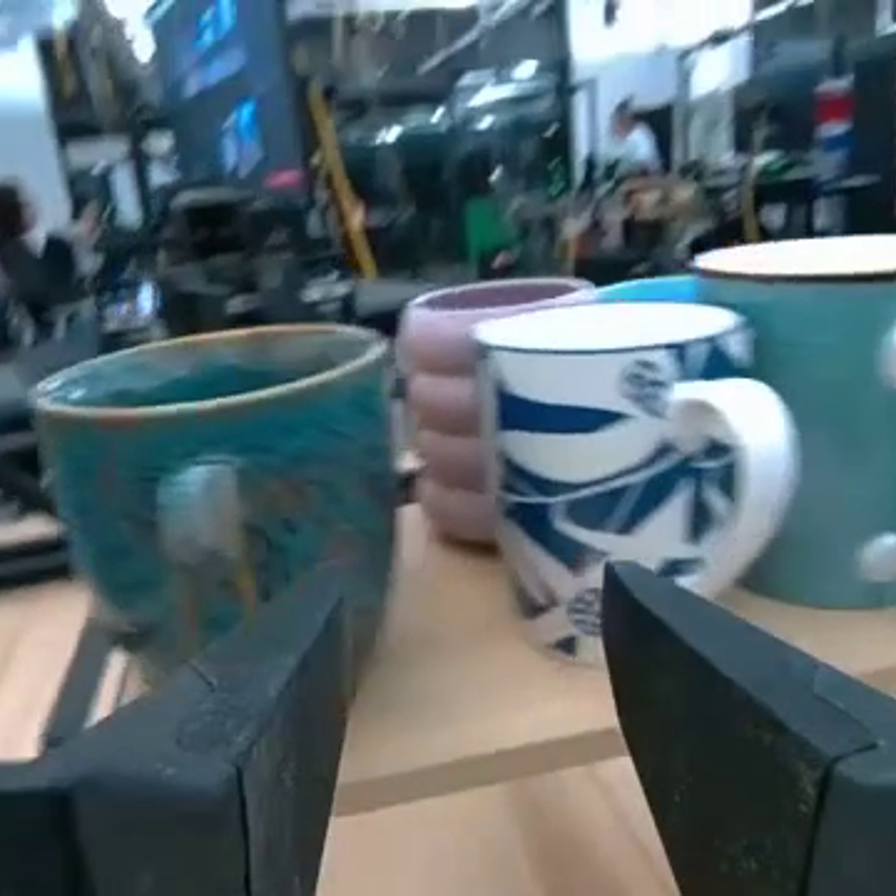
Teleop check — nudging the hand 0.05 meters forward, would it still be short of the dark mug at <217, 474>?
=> Yes.
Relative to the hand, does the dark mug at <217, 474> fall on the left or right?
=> Left, judging by the image.
